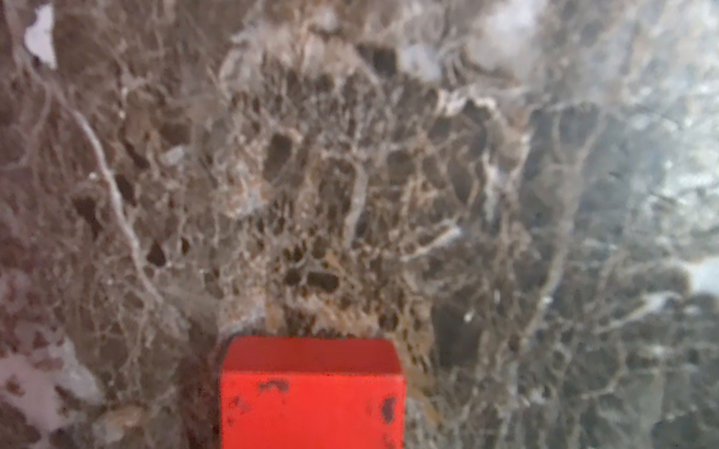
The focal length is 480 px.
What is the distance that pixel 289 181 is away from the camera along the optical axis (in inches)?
3.30

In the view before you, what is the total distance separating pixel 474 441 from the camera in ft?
0.317

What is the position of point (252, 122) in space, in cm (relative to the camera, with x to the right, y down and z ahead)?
(-1.9, -1.6, 8.1)

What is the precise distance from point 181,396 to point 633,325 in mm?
86

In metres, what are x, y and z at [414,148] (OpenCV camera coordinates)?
(0.009, -0.012, 0.083)

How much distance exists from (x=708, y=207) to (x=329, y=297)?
6.5 cm

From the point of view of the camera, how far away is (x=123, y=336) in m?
0.091

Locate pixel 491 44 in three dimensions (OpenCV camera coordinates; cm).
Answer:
(2.0, -2.7, 7.9)

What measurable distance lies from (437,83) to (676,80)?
37mm

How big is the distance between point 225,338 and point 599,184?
0.071m

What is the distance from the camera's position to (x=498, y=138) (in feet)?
0.271

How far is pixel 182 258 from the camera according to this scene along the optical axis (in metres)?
0.087

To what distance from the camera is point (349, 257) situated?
0.087m

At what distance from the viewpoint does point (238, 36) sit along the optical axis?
78 millimetres

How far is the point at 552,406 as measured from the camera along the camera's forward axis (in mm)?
95

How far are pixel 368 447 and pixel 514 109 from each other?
0.185 feet

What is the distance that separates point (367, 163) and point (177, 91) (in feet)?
0.112

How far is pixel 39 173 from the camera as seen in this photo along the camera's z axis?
0.083 m
